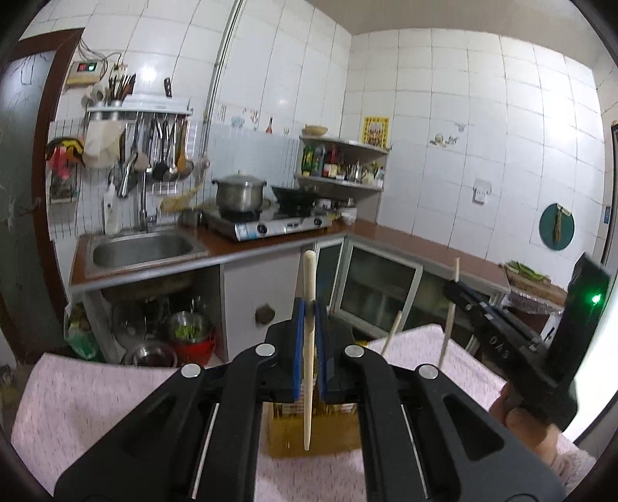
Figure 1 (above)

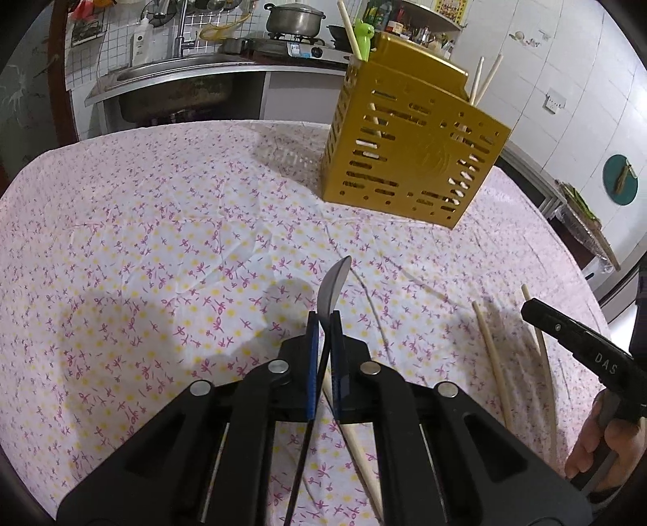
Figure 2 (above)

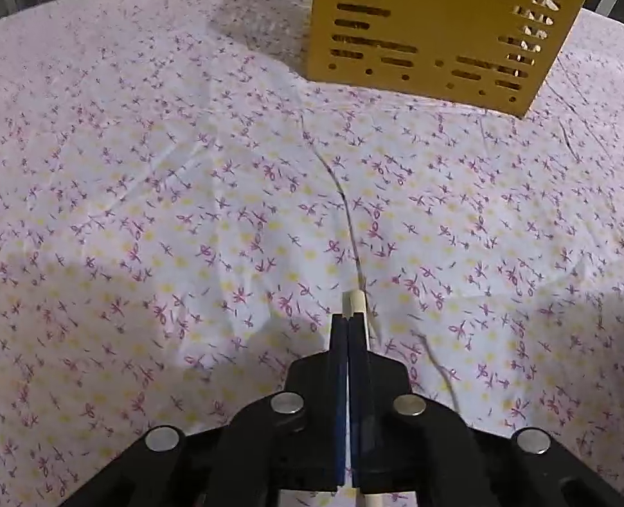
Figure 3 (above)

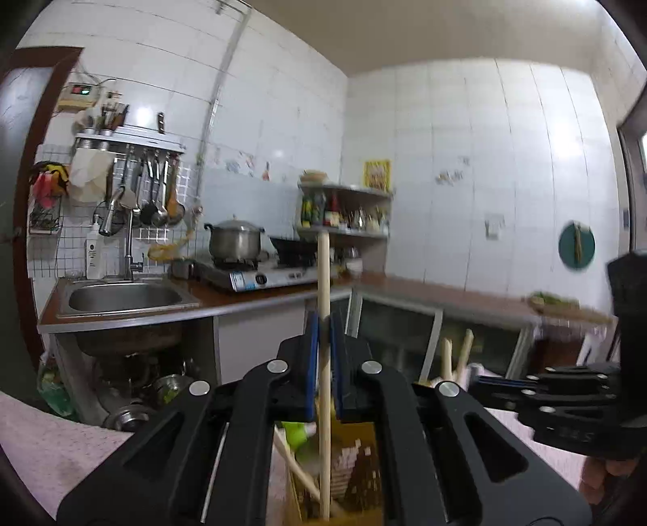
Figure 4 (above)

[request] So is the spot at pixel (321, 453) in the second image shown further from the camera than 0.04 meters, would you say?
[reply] yes
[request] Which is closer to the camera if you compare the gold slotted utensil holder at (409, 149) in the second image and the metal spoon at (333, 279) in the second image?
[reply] the metal spoon
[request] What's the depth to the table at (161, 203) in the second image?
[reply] about 0.17 meters
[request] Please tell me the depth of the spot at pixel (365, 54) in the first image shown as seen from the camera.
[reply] about 1.73 meters
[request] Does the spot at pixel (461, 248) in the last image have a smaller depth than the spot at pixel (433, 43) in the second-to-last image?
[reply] no
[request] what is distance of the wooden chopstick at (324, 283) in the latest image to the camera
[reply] about 0.13 meters
